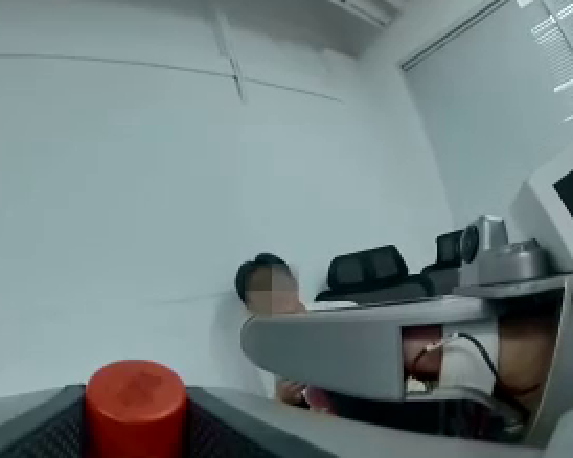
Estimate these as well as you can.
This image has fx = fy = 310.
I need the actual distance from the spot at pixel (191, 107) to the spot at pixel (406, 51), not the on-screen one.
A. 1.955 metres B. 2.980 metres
A
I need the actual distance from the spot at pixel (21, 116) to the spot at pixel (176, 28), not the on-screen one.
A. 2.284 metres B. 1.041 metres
B
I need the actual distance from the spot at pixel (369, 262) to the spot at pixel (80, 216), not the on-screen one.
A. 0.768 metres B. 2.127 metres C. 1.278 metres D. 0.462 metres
C
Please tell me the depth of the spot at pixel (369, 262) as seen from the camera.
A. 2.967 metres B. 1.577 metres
B
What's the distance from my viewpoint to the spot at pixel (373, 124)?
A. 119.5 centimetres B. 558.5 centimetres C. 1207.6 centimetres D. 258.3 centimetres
D
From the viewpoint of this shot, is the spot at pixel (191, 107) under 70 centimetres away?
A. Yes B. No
B
